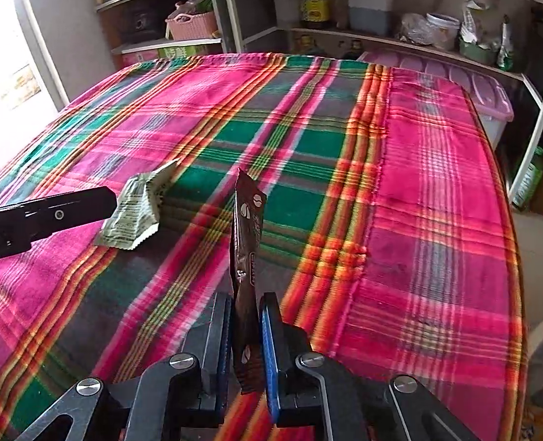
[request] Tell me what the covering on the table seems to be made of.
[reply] It seems to be made of woven fabric.
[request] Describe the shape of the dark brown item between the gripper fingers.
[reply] It is long, thin and upright, narrowing to a point at the top.
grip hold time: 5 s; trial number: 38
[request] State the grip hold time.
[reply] 5 s
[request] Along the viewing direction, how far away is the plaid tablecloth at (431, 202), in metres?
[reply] The plaid tablecloth at (431, 202) sits about 0.185 m away.
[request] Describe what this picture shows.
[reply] A black gripper holds a thin, dark brown wrapper-like item over a table with a colourful plaid cloth, with a crumpled pale green packet lying nearby and shelves of household items behind.
